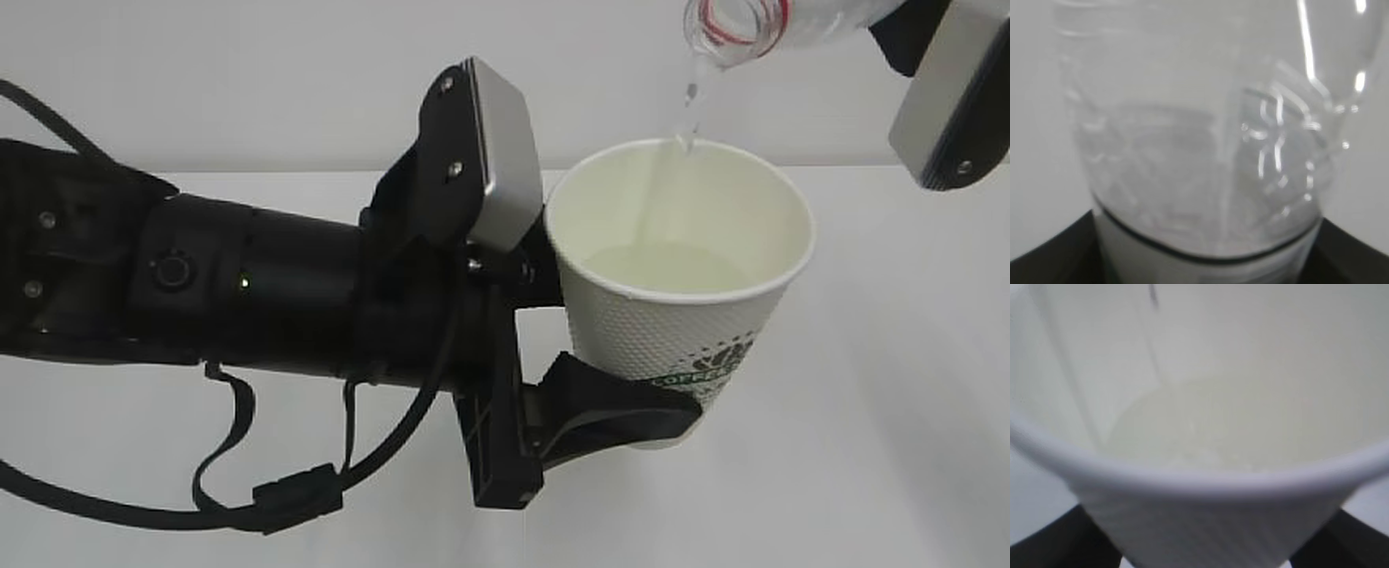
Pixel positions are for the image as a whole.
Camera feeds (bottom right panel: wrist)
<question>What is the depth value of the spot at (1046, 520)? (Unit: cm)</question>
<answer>It's about 33.4 centimetres away.</answer>
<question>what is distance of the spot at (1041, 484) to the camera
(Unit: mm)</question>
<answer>It's 372 millimetres away.</answer>
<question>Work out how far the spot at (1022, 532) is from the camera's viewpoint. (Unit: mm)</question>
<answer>Roughly 325 millimetres.</answer>
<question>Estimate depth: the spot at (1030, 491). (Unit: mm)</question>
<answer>366 millimetres from the camera.</answer>
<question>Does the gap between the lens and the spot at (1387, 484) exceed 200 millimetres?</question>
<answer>yes</answer>
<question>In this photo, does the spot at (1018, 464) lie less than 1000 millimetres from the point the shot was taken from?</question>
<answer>yes</answer>
